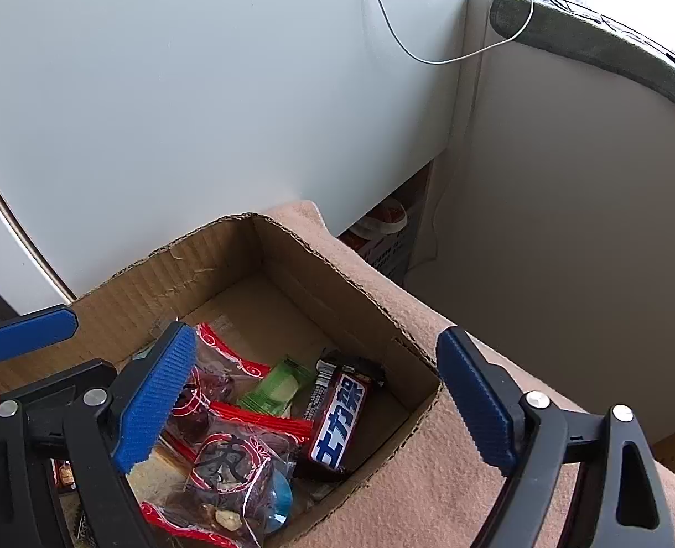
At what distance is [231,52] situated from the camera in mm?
198

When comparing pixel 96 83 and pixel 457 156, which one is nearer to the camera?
pixel 96 83

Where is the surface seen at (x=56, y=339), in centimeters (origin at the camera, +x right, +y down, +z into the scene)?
(-13.9, 3.8, 12.5)

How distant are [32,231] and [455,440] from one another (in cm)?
29.6

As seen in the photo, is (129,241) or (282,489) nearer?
(282,489)

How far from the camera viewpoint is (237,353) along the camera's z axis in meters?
0.213

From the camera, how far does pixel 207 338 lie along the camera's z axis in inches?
7.54

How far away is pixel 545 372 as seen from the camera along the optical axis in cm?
73.5

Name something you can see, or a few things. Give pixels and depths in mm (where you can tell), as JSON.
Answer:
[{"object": "chocolate bar", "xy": [336, 426], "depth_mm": 165}, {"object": "cardboard box", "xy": [223, 268], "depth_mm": 232}, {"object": "white panel", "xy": [173, 80], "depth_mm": 179}, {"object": "white cable", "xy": [443, 62]}, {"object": "crate", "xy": [386, 246], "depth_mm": 710}, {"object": "green sweet", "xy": [275, 387], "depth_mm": 190}]

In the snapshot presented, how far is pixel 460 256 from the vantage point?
75.5 centimetres

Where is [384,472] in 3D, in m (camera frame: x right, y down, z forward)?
(0.029, 0.116, 0.173)

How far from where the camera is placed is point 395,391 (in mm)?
194

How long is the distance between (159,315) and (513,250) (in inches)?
25.42

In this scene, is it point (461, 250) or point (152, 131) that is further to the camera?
point (461, 250)

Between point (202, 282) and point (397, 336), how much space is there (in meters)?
0.140

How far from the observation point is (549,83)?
1.281ft

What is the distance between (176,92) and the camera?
18.6 centimetres

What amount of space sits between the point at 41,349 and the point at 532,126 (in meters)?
0.663
